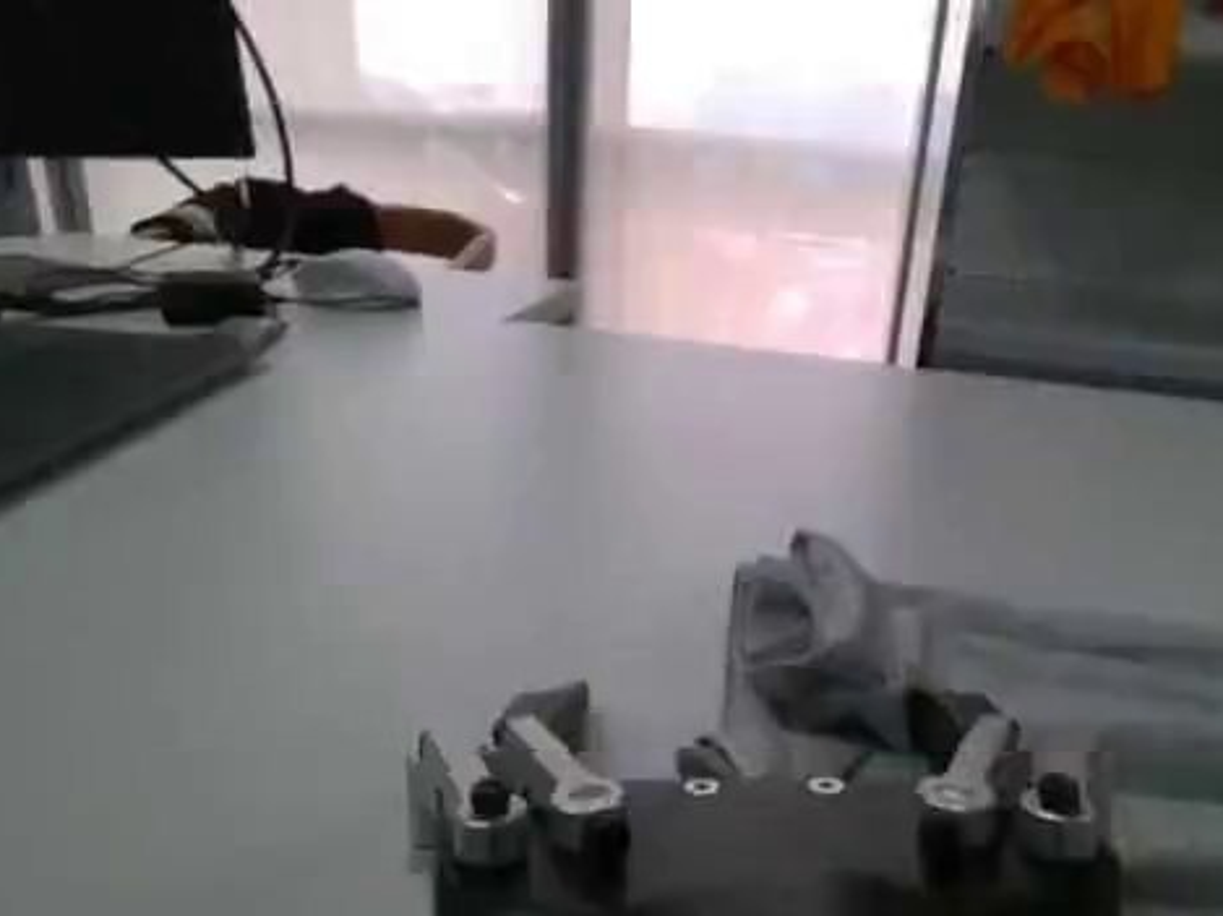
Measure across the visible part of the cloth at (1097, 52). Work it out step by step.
Real span ≈ 18.6 cm
Opposite edges: (1005, 52), (1177, 52)
Span in pixels = 1177 - 1005 = 172 px
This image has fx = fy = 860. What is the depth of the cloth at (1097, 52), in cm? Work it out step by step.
Depth = focal length · real span / span in pixels = 860 · 18.6 / 172 = 93.0 cm
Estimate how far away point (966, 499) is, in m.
0.392
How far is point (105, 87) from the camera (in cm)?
72.6
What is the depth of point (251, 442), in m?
0.399
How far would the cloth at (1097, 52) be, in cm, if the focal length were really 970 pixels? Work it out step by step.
Depth = focal length · real span / span in pixels = 970 · 18.6 / 172 = 104.9 cm
